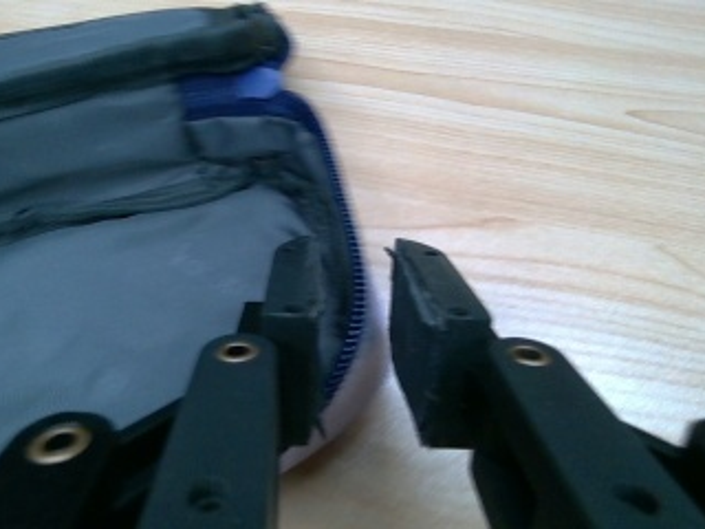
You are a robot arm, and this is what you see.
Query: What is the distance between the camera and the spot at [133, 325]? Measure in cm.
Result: 13.7 cm.
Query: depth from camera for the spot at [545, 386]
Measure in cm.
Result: 6.7 cm.
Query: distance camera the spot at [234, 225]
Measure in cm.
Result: 16.3 cm.
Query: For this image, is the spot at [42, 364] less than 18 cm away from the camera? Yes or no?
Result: Yes.
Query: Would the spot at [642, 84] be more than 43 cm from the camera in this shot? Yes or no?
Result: No.
